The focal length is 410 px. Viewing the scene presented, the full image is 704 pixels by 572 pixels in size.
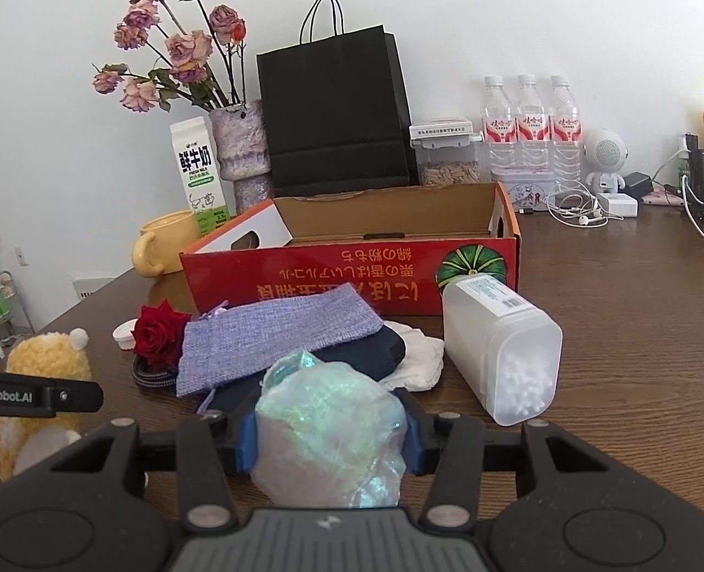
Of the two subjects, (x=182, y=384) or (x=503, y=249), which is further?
(x=503, y=249)

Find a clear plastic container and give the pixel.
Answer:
[500,344]

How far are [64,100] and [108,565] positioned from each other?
137.3 centimetres

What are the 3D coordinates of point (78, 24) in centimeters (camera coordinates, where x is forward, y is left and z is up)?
(80.4, 78.3, 78.2)

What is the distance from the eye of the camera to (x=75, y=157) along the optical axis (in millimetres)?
999

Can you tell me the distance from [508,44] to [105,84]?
79.6cm

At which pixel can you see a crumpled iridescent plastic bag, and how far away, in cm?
[330,426], 10.8 cm

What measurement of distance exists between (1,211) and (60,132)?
0.66 meters

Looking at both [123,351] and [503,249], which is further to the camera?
[123,351]

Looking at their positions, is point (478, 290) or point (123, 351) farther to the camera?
point (123, 351)

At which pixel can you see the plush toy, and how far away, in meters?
[46, 360], 0.180 meters

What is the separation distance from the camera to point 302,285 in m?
0.37

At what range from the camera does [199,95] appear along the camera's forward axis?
69.0 cm

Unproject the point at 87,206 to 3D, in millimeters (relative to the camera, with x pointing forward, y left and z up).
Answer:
(1066, 822, 257)

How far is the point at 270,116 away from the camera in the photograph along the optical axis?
692mm

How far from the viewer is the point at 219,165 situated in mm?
751

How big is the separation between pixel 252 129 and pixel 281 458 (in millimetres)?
714

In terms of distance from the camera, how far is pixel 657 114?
56.3 cm

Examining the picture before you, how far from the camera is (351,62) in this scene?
24.03 inches

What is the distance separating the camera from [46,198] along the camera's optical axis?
111.2 centimetres
